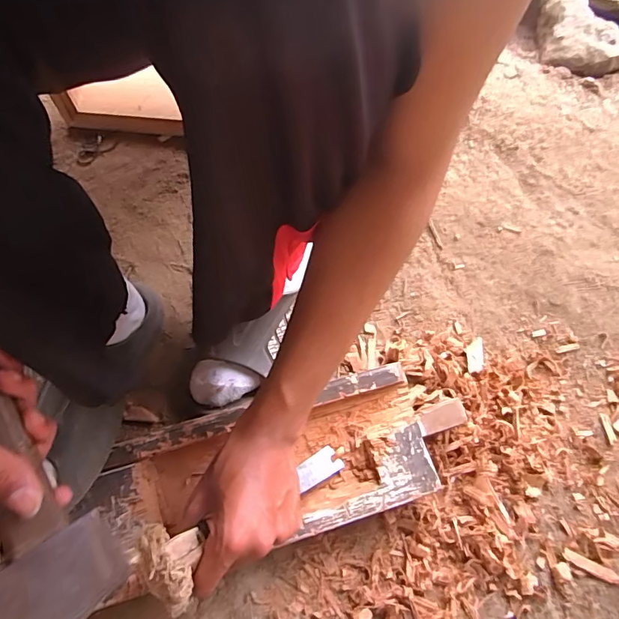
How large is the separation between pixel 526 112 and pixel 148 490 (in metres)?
0.749

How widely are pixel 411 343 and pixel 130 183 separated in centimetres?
45.4

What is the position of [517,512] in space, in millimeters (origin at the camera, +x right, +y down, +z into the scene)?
(220, 214, 456)

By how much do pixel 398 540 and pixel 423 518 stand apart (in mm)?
34

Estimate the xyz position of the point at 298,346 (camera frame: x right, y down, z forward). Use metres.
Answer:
(-0.009, 0.031, 0.355)

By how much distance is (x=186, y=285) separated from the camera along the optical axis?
0.584m

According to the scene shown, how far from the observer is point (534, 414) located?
0.507 meters

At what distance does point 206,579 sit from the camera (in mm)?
316

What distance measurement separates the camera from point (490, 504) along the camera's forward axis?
0.456m

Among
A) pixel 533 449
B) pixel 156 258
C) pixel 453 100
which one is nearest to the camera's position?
pixel 453 100

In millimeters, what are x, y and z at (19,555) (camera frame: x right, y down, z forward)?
(-170, 145, 254)

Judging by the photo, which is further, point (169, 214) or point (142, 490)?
point (169, 214)

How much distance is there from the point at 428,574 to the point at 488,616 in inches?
2.68

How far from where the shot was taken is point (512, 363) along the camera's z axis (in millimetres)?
538

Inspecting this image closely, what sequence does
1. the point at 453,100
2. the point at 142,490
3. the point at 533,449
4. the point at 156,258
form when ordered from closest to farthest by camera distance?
the point at 453,100
the point at 142,490
the point at 533,449
the point at 156,258

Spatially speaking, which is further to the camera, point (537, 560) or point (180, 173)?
point (180, 173)

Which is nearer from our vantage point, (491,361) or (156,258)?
(491,361)

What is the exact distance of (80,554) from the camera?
0.273 metres

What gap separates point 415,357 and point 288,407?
0.222m

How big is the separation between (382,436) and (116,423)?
0.889ft

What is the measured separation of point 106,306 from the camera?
16.13 inches

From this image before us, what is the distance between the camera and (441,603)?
42.6 centimetres

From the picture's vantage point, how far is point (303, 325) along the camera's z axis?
35.7 cm
